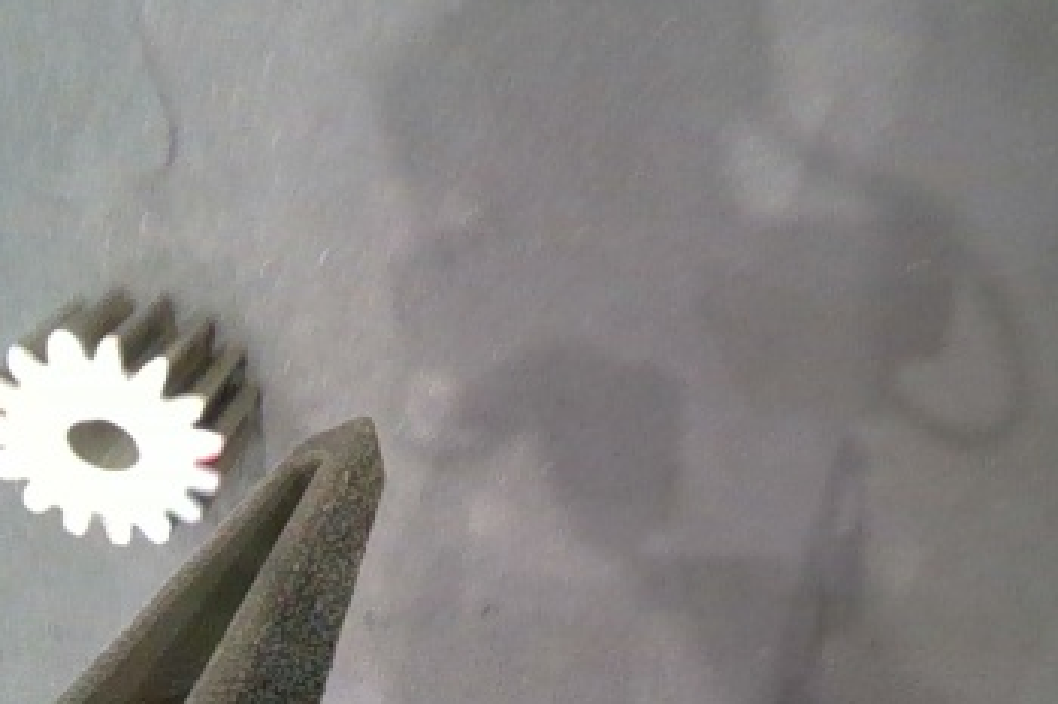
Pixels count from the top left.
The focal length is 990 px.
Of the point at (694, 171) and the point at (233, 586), the point at (233, 586) is higher.
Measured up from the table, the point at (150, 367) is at 28 mm.
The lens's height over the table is 221 mm.
